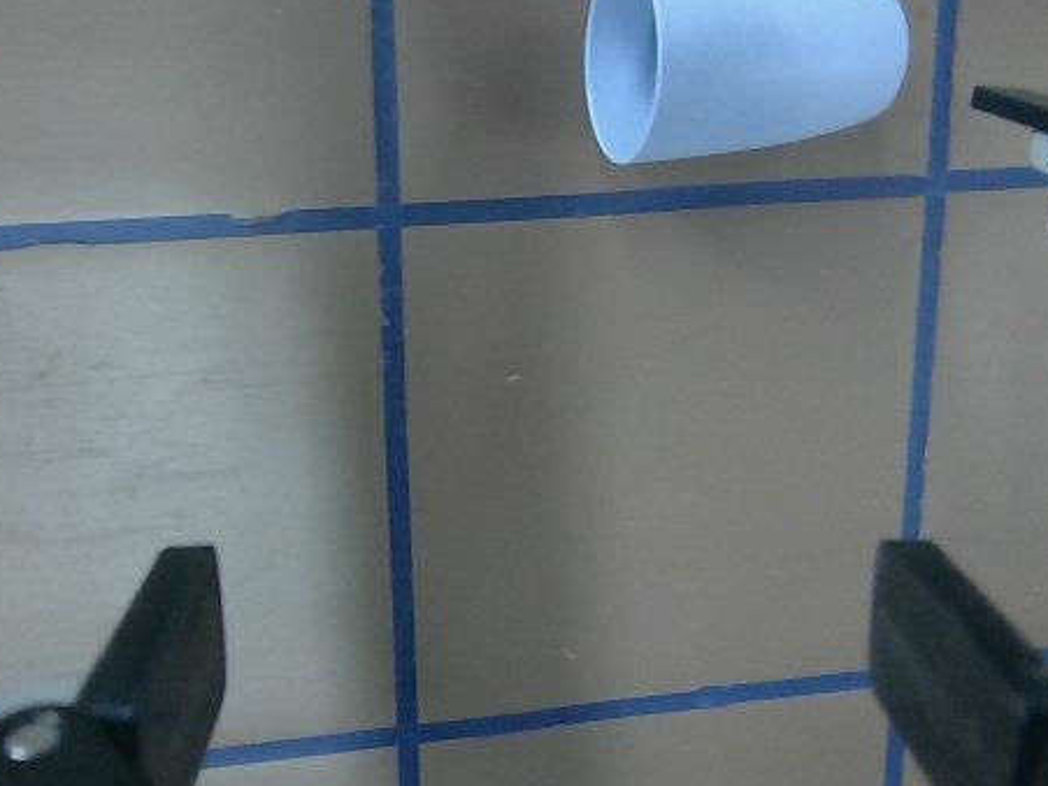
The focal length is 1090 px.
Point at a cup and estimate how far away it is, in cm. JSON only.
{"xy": [714, 52], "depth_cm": 39.0}
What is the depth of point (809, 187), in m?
0.454
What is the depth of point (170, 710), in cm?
12.1
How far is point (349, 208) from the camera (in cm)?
42.4
